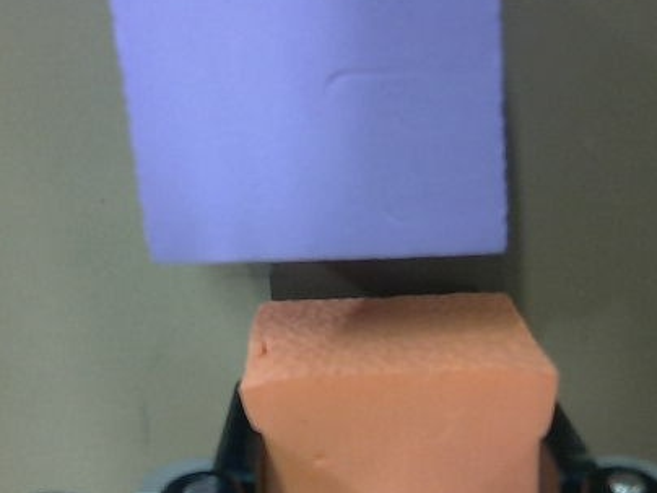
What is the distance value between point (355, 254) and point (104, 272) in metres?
0.093

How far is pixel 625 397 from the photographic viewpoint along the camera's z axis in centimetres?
19.1

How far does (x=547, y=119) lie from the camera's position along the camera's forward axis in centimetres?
17.6

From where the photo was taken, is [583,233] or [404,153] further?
[583,233]

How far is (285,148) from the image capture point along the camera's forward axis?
12.5 centimetres

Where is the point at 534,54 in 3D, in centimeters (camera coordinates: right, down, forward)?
(4.7, -4.4, 17.3)

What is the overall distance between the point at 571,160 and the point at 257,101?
0.088 metres

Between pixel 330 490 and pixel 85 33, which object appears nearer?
pixel 330 490

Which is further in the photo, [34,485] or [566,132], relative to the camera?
[34,485]

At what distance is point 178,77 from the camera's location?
124 millimetres

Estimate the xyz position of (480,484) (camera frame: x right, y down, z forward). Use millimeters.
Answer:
(27, 42, 134)

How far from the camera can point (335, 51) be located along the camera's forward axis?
12.0 centimetres

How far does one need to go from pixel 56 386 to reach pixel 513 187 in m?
0.131

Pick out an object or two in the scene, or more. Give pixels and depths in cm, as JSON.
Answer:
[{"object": "orange block", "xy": [399, 435], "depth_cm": 13.2}, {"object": "purple block", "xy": [317, 61], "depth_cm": 12.1}]

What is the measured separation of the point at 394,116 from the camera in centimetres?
12.1

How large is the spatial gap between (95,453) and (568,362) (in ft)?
0.424

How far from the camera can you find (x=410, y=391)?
0.131m

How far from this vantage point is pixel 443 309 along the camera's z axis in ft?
0.530
